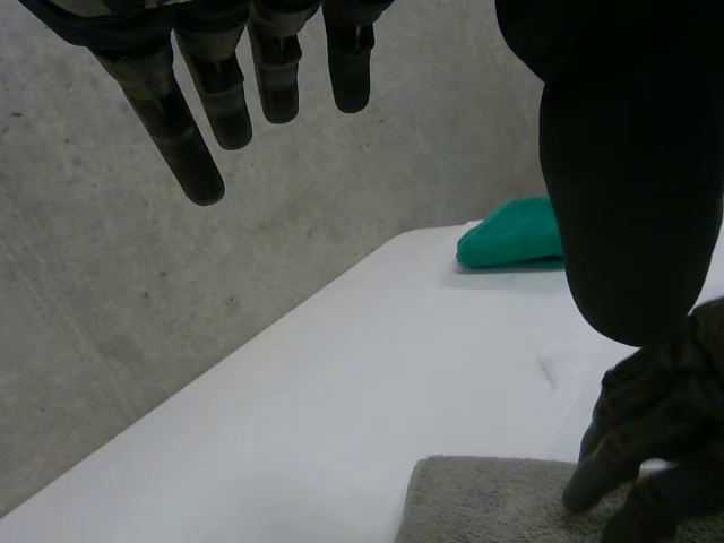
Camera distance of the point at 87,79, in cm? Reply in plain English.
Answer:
From the lens, the point at 87,79 is about 59.7 centimeters away.
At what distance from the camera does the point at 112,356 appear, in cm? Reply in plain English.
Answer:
From the viewpoint of this photo, the point at 112,356 is 61.7 centimeters away.
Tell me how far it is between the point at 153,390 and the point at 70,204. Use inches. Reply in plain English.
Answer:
The actual distance between the point at 153,390 and the point at 70,204 is close to 11.2 inches.
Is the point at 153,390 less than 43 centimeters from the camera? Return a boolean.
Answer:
false
